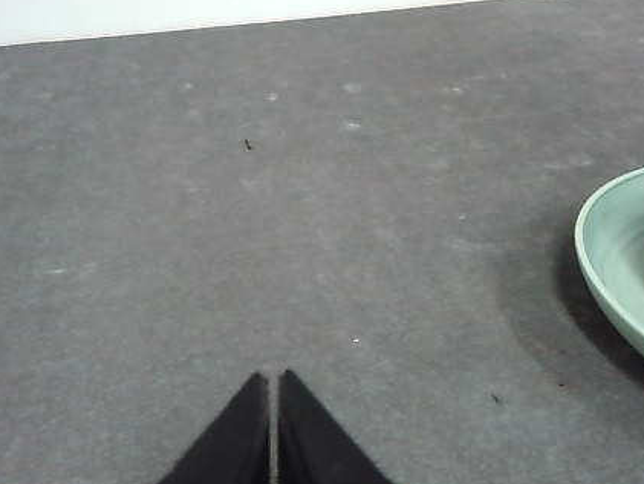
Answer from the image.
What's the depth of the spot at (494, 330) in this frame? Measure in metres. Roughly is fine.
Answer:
~0.31 m
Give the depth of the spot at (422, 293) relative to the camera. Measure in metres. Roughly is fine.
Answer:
~0.33 m
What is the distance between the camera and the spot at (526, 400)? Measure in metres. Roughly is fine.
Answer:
~0.28 m
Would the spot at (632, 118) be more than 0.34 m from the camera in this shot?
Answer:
yes
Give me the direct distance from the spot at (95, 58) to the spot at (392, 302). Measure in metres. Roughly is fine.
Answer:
~0.42 m
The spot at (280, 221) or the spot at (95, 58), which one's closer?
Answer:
the spot at (280, 221)
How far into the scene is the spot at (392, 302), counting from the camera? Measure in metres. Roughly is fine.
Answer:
~0.33 m
